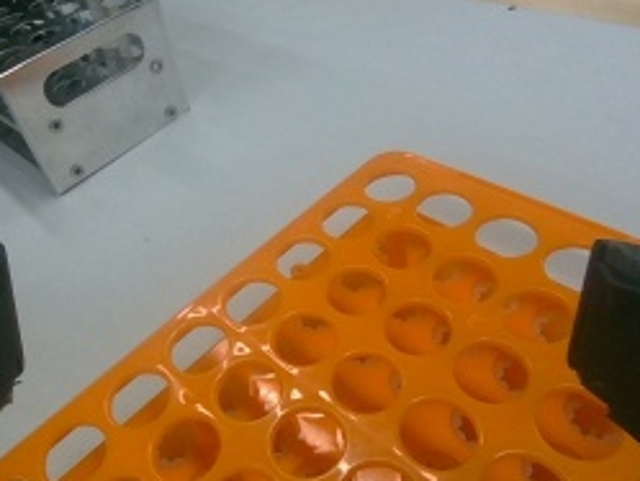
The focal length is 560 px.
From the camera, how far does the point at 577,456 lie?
5.18 inches

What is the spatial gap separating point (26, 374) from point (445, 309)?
173mm

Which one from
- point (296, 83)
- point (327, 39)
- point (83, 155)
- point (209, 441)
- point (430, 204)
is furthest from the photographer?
point (327, 39)

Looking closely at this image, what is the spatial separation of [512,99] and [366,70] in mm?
91

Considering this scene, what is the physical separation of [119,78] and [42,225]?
93mm

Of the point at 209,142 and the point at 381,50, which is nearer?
the point at 209,142

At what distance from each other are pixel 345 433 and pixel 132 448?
56mm

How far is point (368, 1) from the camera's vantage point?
1.414ft

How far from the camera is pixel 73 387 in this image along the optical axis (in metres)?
0.215

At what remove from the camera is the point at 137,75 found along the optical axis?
0.315 meters

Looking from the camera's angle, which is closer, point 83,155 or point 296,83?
point 83,155

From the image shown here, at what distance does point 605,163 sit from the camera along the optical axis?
0.893 feet

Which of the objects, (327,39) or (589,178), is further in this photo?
(327,39)

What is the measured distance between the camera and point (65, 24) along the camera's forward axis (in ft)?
0.956

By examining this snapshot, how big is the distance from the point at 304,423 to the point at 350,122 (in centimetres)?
21.2

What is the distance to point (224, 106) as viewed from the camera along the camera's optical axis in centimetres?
35.2

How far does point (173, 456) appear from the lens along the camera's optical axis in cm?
14.3

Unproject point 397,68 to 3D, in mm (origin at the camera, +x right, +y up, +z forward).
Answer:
(46, 106, 356)

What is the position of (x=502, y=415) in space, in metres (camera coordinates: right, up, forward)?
(0.044, -0.042, 0.139)

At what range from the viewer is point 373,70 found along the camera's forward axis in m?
0.359

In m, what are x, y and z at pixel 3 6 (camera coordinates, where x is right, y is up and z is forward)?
(-0.193, 0.144, 0.326)

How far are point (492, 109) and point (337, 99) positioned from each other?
0.284 feet

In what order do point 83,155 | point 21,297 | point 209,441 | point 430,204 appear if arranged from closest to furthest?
point 209,441, point 430,204, point 21,297, point 83,155
